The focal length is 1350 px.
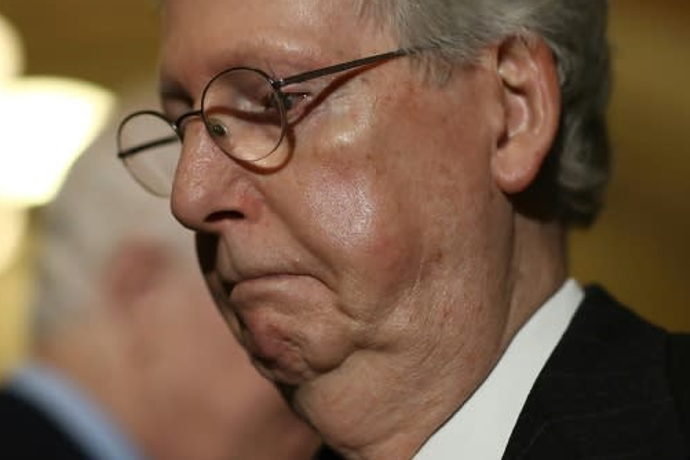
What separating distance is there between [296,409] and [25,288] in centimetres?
738

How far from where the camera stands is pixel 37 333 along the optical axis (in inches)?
135

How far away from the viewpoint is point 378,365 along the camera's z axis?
189 cm

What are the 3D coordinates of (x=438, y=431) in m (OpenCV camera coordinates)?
(0.13, 0.29, 1.93)

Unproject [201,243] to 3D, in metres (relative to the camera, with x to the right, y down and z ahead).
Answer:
(-0.22, 0.02, 2.03)

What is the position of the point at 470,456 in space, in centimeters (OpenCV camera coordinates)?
(18, 32, 190)

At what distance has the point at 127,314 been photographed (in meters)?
3.32

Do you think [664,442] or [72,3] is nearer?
[664,442]

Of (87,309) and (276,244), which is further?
(87,309)

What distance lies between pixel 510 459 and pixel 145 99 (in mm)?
1680

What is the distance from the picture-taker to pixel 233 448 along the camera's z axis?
3307 millimetres

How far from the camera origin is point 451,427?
1.92 metres

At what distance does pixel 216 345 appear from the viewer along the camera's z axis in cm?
327

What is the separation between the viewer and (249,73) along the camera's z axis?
190cm

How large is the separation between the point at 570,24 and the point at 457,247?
452mm

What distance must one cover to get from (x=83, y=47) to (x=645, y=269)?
4.30 m

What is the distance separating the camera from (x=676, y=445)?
5.70 ft

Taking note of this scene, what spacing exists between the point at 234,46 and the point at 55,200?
1744 millimetres

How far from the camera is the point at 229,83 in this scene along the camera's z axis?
1929 mm

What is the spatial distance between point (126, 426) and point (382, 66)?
157 centimetres

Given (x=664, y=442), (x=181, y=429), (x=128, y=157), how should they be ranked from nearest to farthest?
(x=664, y=442) → (x=128, y=157) → (x=181, y=429)

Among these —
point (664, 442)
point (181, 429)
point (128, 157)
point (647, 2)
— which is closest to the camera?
point (664, 442)

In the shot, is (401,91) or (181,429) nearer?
(401,91)
